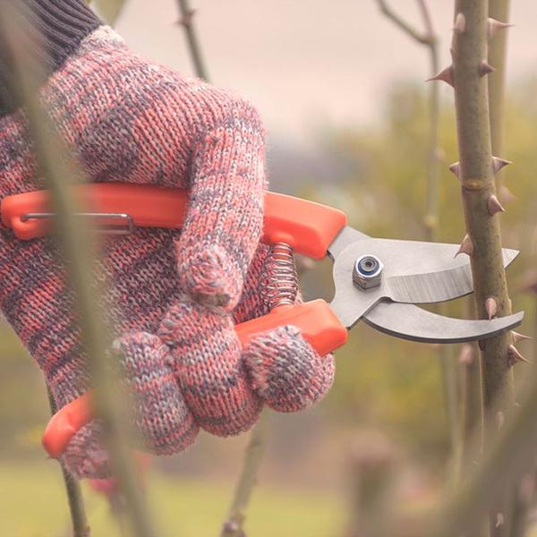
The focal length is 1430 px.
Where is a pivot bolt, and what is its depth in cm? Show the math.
Location: (368, 271)
Edge pixels: (362, 288), (372, 255)
Apparent span = √((372 - 362)² + (288 - 255)²) = 34 px
Physical span ≈ 1.3 cm
Distance = focal length × physical span / apparent span = 1430 × 1.3 / 34 = 54.7 cm
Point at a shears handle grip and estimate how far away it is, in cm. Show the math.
Location: (295, 315)
Edge pixels: (43, 436), (333, 312)
Apparent span = √((333 - 43)² + (436 - 312)²) = 315 px
Physical span ≈ 11.5 cm
Distance = focal length × physical span / apparent span = 1430 × 11.5 / 315 = 52.2 cm
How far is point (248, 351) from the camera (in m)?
0.512
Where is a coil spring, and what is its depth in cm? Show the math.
Location: (279, 277)
Edge pixels: (276, 307), (280, 242)
Apparent span = √((280 - 276)² + (307 - 242)²) = 65 px
Physical span ≈ 2.5 cm
Distance = focal length × physical span / apparent span = 1430 × 2.5 / 65 = 55.0 cm
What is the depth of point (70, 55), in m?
0.546
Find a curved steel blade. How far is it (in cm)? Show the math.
Location: (434, 324)
Edge pixels: (362, 317), (516, 326)
Apparent span = √((516 - 362)² + (326 - 317)²) = 154 px
Physical span ≈ 5.9 cm
Distance = focal length × physical span / apparent span = 1430 × 5.9 / 154 = 54.8 cm
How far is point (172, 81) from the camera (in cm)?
54.4
